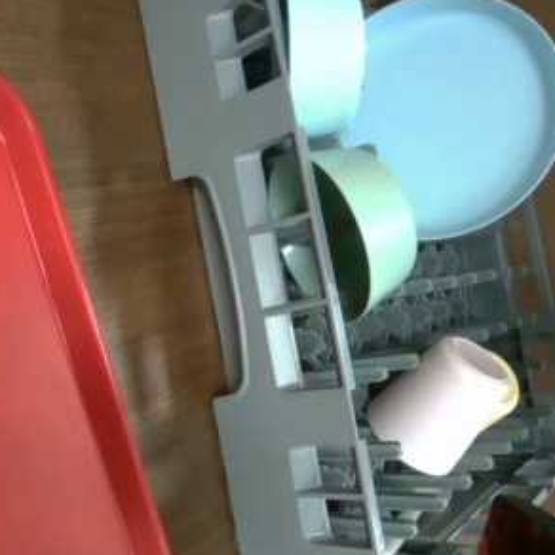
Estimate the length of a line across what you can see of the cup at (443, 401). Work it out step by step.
True span ≈ 6.3 cm
Edges: (412, 371), (477, 434)
Apparent span = sqrt((477 - 412)^2 + (434 - 371)^2) = 91 px
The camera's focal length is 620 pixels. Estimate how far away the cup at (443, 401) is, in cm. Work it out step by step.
Distance = focal length * true span / apparent span = 620 * 6.3 / 91 = 42.9 cm
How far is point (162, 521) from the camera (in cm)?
37.1
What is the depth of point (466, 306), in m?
0.678
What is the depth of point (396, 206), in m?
0.360
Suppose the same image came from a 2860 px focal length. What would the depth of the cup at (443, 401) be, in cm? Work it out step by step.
Distance = focal length * true span / apparent span = 2860 * 6.3 / 91 = 198.0 cm
